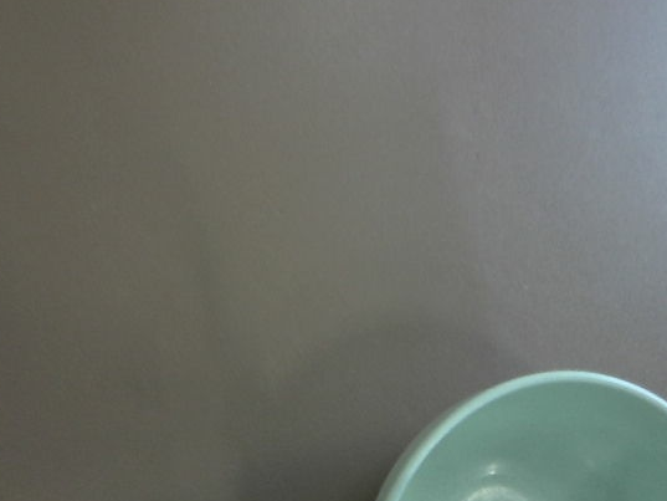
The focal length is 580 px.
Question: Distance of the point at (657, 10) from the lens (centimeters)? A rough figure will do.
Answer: Approx. 31 centimeters

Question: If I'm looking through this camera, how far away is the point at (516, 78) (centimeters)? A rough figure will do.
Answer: Approx. 28 centimeters

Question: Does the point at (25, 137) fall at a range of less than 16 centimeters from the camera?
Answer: No

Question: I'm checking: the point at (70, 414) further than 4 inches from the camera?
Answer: Yes

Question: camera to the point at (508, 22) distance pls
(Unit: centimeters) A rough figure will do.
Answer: Approx. 29 centimeters

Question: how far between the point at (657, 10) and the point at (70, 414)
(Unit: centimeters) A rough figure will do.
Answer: Approx. 35 centimeters

